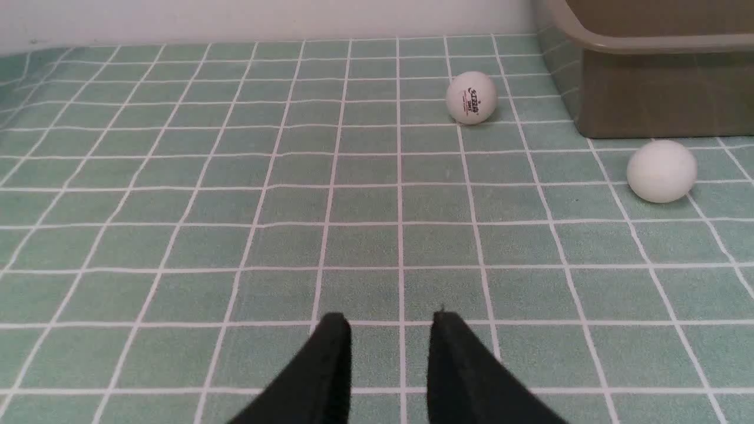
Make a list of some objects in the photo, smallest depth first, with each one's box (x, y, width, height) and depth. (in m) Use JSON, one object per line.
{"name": "white ball", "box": [627, 140, 70, 63], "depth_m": 0.331}
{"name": "brown plastic bin", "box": [534, 0, 220, 138], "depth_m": 0.346}
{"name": "white ball", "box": [446, 71, 51, 53], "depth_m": 0.402}

